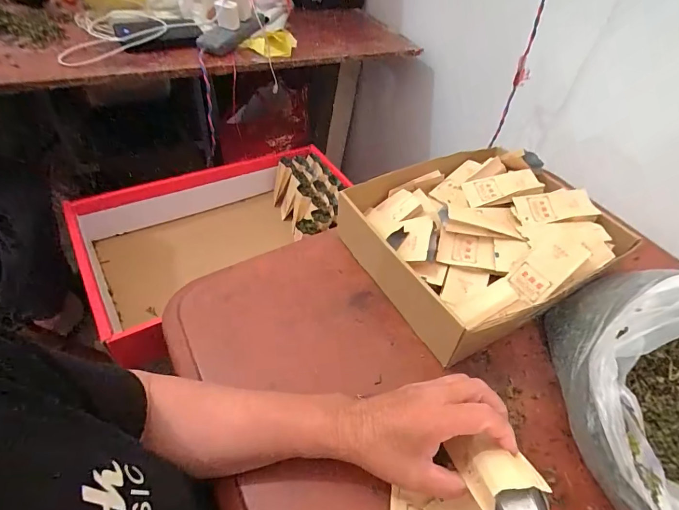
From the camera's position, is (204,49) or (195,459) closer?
(195,459)

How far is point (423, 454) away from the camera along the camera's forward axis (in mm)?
301

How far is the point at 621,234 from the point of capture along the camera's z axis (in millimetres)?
505

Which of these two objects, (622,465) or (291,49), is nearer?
(622,465)

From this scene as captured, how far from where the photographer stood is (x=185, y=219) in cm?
81.0

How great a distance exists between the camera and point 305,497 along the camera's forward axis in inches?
13.87

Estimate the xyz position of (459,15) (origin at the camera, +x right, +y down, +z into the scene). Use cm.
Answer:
(37.0, -73.9, 117.3)

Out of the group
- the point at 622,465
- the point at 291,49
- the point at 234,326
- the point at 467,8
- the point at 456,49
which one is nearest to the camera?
the point at 622,465

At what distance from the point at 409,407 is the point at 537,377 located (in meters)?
0.209

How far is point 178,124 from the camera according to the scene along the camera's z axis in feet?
2.895

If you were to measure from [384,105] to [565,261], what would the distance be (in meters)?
0.885

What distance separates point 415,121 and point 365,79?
30.0 cm

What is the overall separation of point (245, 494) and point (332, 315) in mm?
214

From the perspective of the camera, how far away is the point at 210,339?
46.5cm

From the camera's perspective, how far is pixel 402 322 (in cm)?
47.7

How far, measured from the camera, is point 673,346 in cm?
34.7

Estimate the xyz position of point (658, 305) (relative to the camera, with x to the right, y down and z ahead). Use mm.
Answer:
(286, 45, 336)

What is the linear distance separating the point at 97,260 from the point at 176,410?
1.558 feet

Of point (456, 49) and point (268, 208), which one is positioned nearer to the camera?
point (268, 208)

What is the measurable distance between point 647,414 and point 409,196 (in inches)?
14.87

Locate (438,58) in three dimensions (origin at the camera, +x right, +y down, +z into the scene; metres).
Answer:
(0.375, -0.746, 1.445)

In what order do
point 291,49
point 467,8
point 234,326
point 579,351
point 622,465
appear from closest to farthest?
point 622,465, point 579,351, point 234,326, point 291,49, point 467,8

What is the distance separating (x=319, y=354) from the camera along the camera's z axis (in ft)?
1.514
